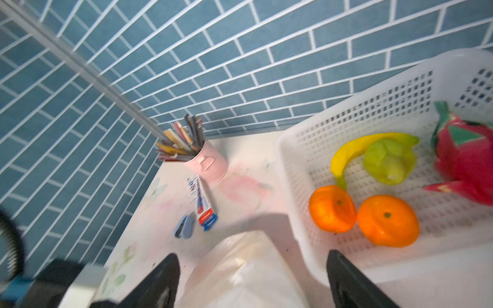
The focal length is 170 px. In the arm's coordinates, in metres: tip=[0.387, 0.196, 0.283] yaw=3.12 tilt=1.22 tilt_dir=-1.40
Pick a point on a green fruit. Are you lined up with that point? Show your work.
Green fruit: at (387, 162)
Where the gripper would land if lowered vertically: (325, 298)
Offset right in the image ≈ 0.151 m
Offset up in the image ≈ 0.164 m
Image right, in the arm's axes = (cos(yaw), sin(yaw)) = (cos(3.12), sin(3.12)) = (-1.000, 0.022)
Image up, in the arm's axes = (-sin(yaw), cos(yaw)) = (-0.022, -1.000)
Move = offset right × image right + offset up × image up = 0.151 × (-1.000, 0.022) + 0.164 × (-0.022, -1.000) = (-0.155, -0.161) m
Target = tip + move = (0.387, 0.196) + (-0.155, -0.161) = (0.232, 0.035) m
Length of the move = √((-0.155)² + (-0.161)²) = 0.223 m
Lined up (within 0.02 m)? 0.223 ≥ 0.02, so no
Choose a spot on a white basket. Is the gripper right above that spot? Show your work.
White basket: at (346, 120)
Where the gripper would land if lowered vertically: (325, 298)
Offset right in the image ≈ 0.120 m
Offset up in the image ≈ 0.257 m
Image right, in the arm's axes = (cos(yaw), sin(yaw)) = (cos(3.12), sin(3.12)) = (-1.000, 0.022)
Image up, in the arm's axes = (-sin(yaw), cos(yaw)) = (-0.022, -1.000)
Move = offset right × image right + offset up × image up = 0.120 × (-1.000, 0.022) + 0.257 × (-0.022, -1.000) = (-0.126, -0.254) m
Target = tip + move = (0.387, 0.196) + (-0.126, -0.254) = (0.261, -0.058) m
Length of the move = √((-0.126)² + (-0.254)²) = 0.284 m
Lined up (within 0.02 m)? 0.284 ≥ 0.02, so no
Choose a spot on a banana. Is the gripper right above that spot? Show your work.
Banana: at (352, 152)
Where the gripper would land if lowered vertically: (325, 298)
Offset right in the image ≈ 0.117 m
Offset up in the image ≈ 0.222 m
Image right, in the arm's axes = (cos(yaw), sin(yaw)) = (cos(3.12), sin(3.12)) = (-1.000, 0.022)
Image up, in the arm's axes = (-sin(yaw), cos(yaw)) = (-0.022, -1.000)
Move = offset right × image right + offset up × image up = 0.117 × (-1.000, 0.022) + 0.222 × (-0.022, -1.000) = (-0.122, -0.219) m
Target = tip + move = (0.387, 0.196) + (-0.122, -0.219) = (0.265, -0.023) m
Length of the move = √((-0.122)² + (-0.219)²) = 0.251 m
Lined up (within 0.02 m)? 0.251 ≥ 0.02, so no
